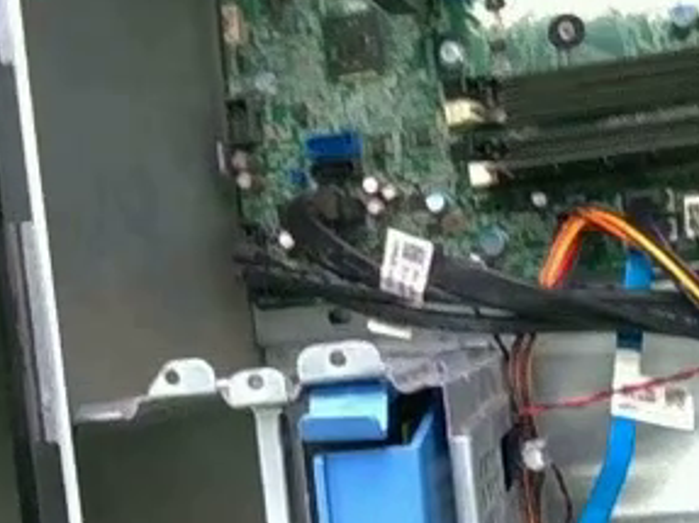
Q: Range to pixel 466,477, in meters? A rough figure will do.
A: 0.19 meters.
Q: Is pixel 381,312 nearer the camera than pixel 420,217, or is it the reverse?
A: Pixel 381,312.
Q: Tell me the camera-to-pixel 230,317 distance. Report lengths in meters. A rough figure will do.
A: 0.33 meters.
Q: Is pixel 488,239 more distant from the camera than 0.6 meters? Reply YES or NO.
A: NO.
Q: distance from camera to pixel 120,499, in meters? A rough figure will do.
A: 0.25 meters.
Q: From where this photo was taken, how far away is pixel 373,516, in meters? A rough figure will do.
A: 0.19 meters.
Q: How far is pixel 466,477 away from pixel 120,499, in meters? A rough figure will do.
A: 0.10 meters.
